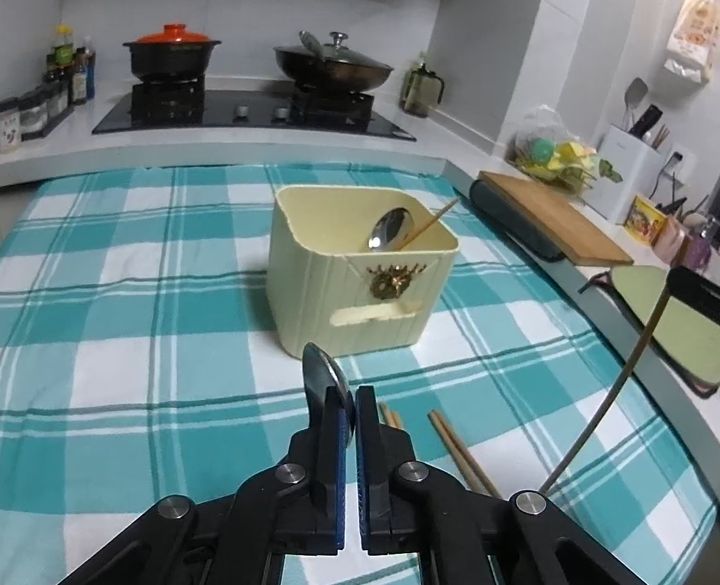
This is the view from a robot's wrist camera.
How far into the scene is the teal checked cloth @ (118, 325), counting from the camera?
12.9 in.

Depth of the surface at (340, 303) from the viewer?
12.6 in.

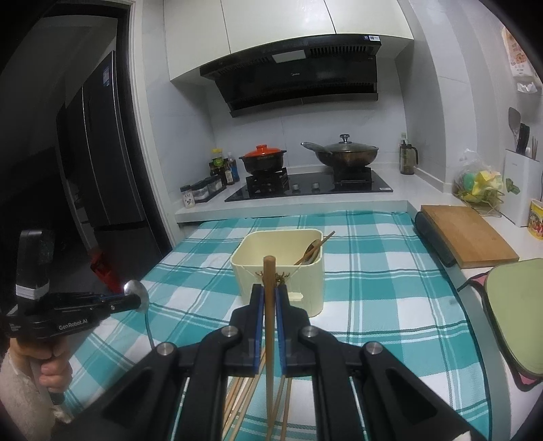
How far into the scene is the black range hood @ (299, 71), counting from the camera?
32.6 in.

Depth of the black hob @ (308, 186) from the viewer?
37.1 in.

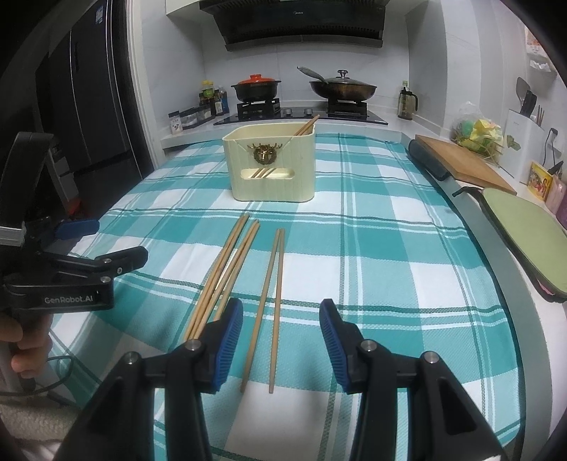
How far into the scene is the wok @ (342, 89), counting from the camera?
28.3 in.

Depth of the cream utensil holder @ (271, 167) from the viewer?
13.9 in.

